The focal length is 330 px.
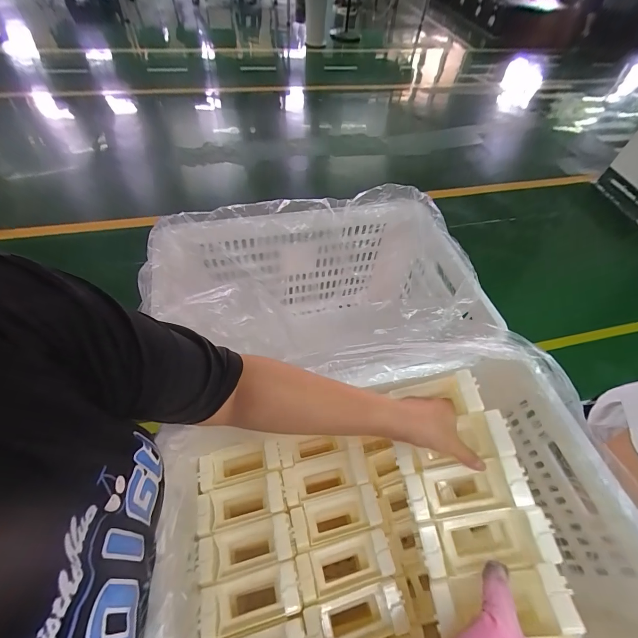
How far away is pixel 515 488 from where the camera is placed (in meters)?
0.349

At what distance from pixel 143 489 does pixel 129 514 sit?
0.88 inches

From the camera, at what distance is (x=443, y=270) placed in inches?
24.42

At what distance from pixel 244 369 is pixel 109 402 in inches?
5.01

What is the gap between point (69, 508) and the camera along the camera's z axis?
0.664 ft

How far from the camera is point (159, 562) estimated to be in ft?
1.040

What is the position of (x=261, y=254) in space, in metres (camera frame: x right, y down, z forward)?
(-0.123, -0.139, 0.700)

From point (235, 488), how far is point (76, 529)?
303 mm

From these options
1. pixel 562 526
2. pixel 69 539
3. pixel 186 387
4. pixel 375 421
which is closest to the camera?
pixel 69 539

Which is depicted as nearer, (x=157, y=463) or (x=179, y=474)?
(x=157, y=463)

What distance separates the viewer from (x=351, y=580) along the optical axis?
0.429 metres

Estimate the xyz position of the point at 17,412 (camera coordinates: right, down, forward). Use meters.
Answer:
(-0.165, 0.051, 0.179)

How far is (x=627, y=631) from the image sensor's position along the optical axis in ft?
1.256

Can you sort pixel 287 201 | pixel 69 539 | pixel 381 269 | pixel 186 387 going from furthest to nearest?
pixel 381 269, pixel 287 201, pixel 186 387, pixel 69 539

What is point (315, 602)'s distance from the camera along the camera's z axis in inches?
16.15

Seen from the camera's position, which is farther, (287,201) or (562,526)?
(287,201)

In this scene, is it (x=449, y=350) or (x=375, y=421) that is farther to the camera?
(x=449, y=350)

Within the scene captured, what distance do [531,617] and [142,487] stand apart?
397mm

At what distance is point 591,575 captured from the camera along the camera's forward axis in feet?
1.428

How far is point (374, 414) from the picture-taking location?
351 millimetres

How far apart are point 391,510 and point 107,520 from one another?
0.425 metres

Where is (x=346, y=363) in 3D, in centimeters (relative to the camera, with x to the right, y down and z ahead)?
(3.7, 6.1, 45.0)

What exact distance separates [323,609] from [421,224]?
64.1 centimetres
